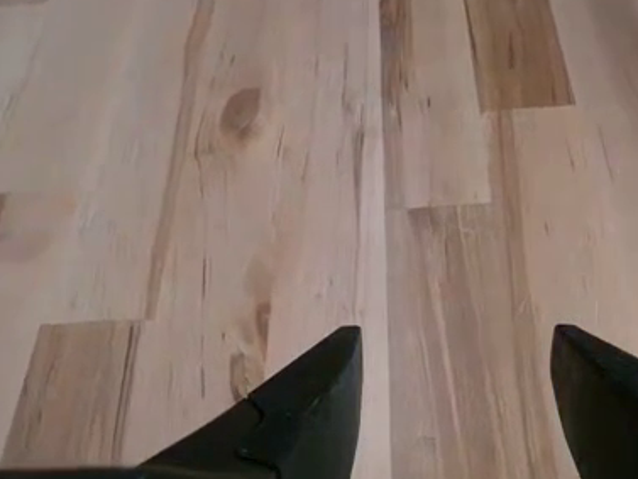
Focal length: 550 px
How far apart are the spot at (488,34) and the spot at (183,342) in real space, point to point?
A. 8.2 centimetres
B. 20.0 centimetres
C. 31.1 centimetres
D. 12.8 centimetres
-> B
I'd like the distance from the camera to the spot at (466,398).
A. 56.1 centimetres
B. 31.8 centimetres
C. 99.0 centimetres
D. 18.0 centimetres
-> D
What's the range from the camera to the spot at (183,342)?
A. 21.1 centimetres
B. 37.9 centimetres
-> A
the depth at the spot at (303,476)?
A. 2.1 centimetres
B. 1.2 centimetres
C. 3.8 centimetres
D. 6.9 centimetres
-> D
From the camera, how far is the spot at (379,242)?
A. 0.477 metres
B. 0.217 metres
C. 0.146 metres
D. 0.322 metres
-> B
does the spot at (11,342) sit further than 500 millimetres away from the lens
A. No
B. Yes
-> A
